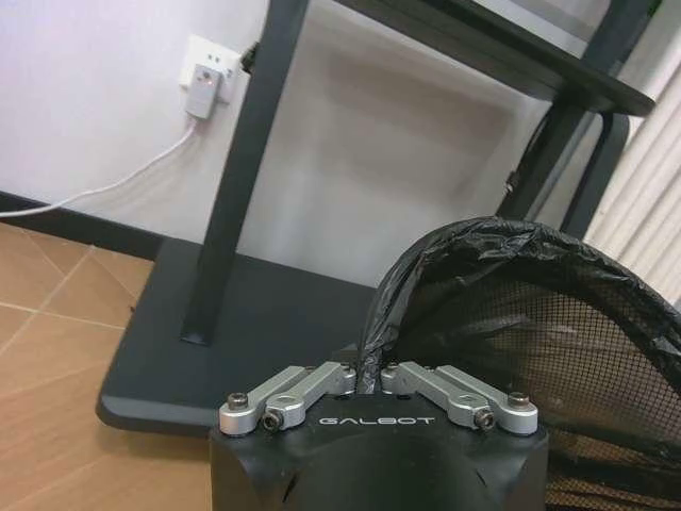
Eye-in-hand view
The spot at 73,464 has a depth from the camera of 17.7 in.
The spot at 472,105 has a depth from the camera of 31.9 in.
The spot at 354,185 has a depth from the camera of 33.4 in.
